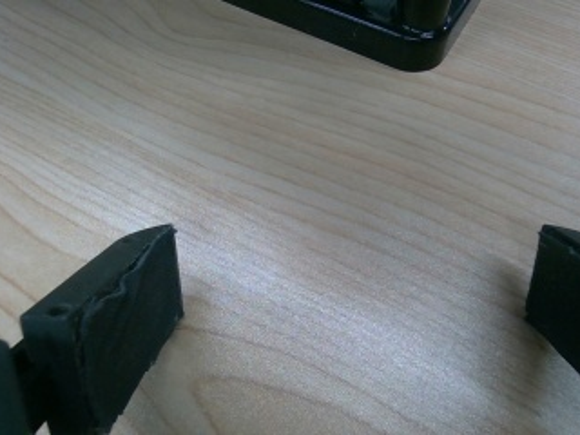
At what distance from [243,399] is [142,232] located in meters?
0.04

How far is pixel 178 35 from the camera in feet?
0.49

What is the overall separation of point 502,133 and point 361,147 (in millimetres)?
45

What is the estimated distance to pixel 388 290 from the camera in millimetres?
97

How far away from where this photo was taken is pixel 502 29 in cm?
14.2

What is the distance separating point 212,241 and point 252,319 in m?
0.02

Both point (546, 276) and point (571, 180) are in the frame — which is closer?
point (546, 276)

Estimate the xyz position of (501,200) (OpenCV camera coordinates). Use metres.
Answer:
(0.060, -0.005, 0.107)

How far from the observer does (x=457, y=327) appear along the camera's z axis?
0.09 m

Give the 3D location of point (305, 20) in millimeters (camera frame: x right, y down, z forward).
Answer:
(6, -71, 142)

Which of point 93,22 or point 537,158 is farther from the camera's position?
point 93,22

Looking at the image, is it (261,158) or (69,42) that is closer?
(261,158)

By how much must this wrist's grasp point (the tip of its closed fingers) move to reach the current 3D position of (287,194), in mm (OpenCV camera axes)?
(-18, -13, 1)

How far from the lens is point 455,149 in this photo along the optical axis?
117 mm

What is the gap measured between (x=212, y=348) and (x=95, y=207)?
54mm

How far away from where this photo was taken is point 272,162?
11.8cm

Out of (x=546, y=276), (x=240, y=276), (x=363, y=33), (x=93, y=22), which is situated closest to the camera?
(x=546, y=276)

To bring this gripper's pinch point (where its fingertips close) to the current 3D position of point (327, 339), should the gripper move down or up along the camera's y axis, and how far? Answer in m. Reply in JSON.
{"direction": "down", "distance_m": 0.022}

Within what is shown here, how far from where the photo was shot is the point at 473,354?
0.289 feet

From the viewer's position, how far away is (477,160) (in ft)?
0.38

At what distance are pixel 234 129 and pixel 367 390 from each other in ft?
0.28

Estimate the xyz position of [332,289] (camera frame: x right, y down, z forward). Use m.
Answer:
(0.011, 0.018, 0.098)

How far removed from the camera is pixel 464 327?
9.1cm

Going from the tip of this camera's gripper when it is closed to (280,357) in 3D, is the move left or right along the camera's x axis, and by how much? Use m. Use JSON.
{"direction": "left", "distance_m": 0.020}

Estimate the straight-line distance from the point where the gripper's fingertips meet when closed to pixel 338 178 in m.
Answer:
0.02

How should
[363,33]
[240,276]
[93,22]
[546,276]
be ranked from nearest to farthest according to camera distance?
[546,276] < [240,276] < [363,33] < [93,22]

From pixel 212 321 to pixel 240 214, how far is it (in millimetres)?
30
